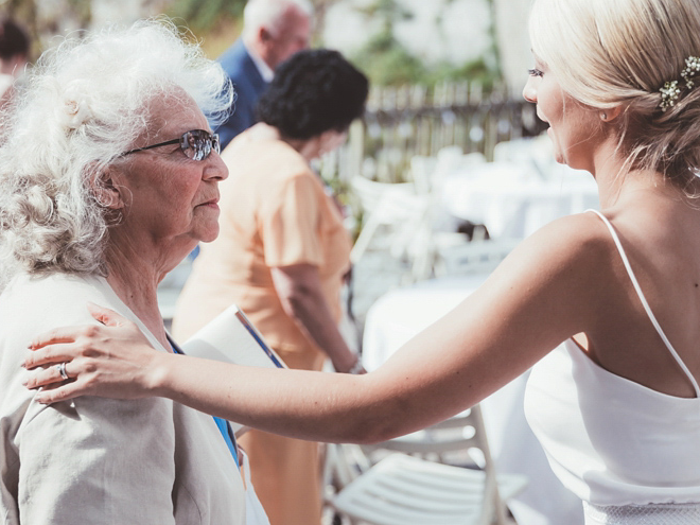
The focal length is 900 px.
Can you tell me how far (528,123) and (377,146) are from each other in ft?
8.05

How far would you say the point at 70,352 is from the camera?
51.9 inches

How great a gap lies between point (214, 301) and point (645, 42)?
1846mm

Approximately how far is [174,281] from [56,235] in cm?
434

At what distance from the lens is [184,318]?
118 inches

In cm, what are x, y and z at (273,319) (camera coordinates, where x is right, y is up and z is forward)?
(-25, -19, 293)

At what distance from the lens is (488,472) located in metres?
2.82

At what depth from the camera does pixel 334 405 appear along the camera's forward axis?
4.56 feet

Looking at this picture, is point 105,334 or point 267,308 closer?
point 105,334

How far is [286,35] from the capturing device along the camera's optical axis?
4.61 meters

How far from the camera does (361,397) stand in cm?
138

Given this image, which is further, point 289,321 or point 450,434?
point 450,434

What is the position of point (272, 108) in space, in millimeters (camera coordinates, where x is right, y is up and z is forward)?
(-268, 529, 3085)

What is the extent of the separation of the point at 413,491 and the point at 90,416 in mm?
1995

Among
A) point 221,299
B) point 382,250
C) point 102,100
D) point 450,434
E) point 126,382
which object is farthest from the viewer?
point 382,250

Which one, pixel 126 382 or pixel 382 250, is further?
pixel 382 250

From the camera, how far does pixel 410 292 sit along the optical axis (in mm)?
4317

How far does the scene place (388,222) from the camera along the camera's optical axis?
778 centimetres

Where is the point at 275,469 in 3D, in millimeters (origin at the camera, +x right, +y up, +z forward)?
(-229, -633, 2756)

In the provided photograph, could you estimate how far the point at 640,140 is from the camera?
1.45 meters

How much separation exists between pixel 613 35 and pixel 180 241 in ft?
2.83

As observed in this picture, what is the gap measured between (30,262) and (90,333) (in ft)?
0.87

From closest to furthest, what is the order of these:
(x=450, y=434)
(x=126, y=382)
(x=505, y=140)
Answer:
(x=126, y=382)
(x=450, y=434)
(x=505, y=140)
